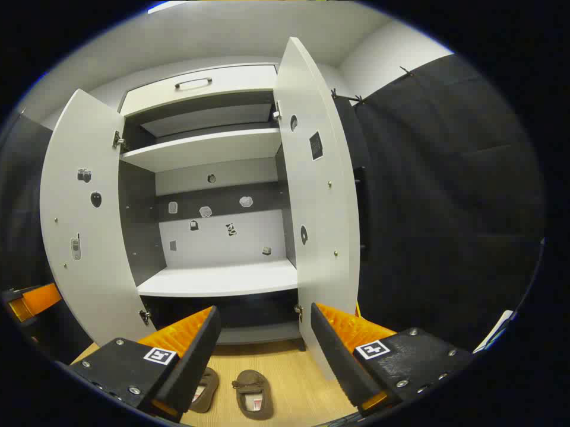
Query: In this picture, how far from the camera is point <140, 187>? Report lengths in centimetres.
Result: 50.5
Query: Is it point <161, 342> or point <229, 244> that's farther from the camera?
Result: point <229, 244>
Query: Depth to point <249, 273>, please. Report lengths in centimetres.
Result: 56.6
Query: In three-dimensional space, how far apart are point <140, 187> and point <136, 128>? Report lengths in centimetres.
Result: 25.0
